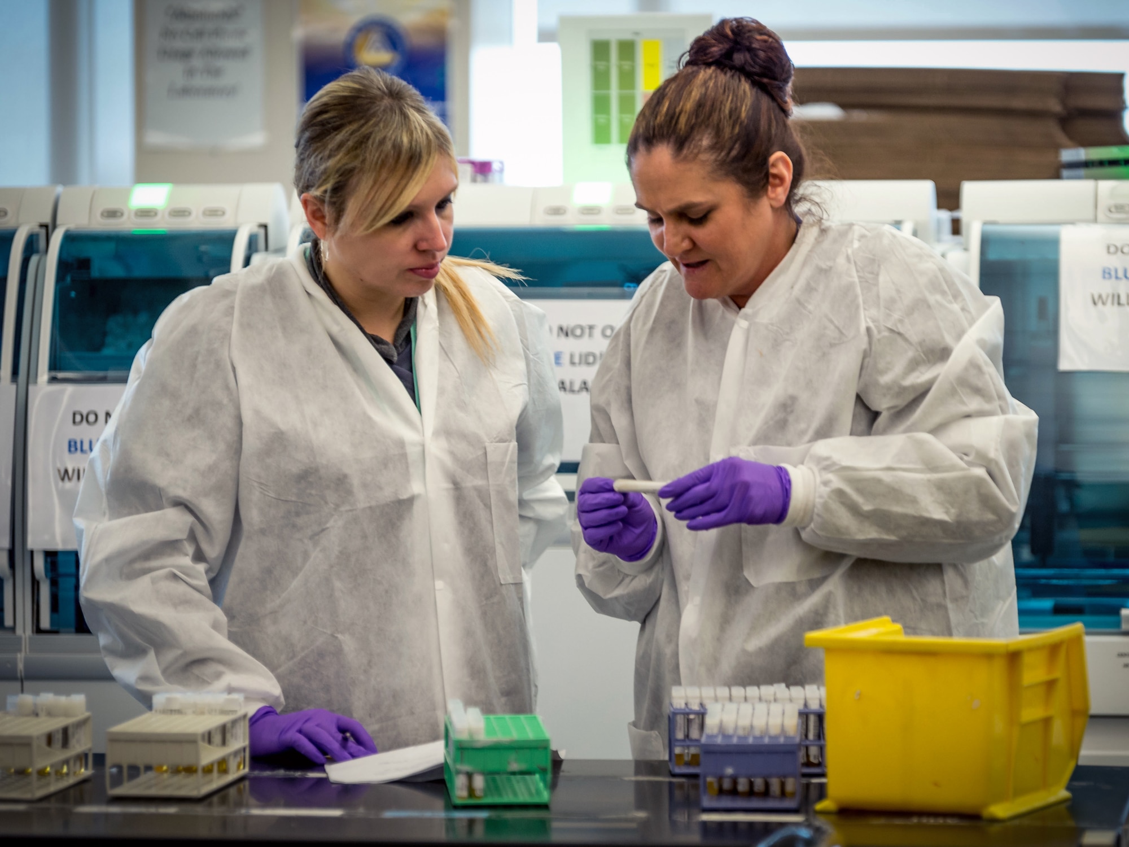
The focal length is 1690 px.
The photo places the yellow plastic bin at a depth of 147 centimeters.
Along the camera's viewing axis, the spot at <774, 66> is 181 centimeters out.
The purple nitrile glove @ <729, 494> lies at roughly 171 centimeters from the camera.
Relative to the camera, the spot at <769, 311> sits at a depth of 183 centimeters.
